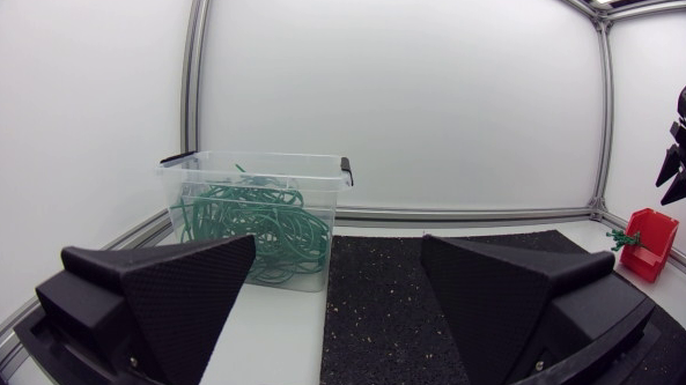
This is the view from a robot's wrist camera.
**Question:** The spot at column 334, row 36 to the spot at column 405, row 204, how far? Report lengths in cm. Return JSON.
**Answer:** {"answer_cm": 44.7}

**Question:** How far into the scene is the spot at column 442, row 19, counting from the camera? Report lengths in cm. Return JSON.
**Answer:** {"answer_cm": 51.7}

**Question:** Please determine whether the spot at column 153, row 197 is closer to the camera than the spot at column 334, row 36. Return JSON.
**Answer:** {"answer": true}

**Question:** Is the camera more than 20 centimetres away from the spot at column 265, row 180? Return JSON.
**Answer:** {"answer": true}

